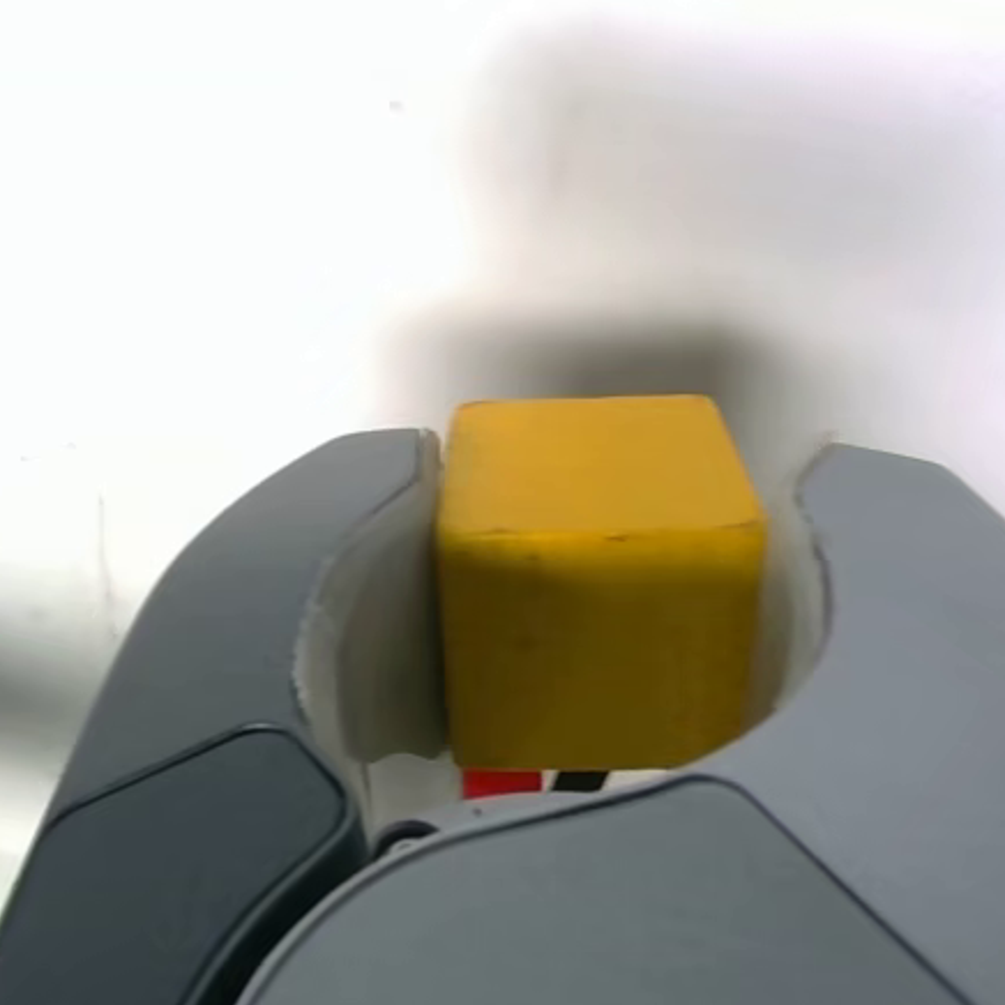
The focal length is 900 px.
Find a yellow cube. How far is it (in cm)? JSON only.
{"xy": [586, 614], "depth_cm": 10.7}
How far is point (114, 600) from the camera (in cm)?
29.0
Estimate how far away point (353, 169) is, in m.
0.21
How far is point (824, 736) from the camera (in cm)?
6.5
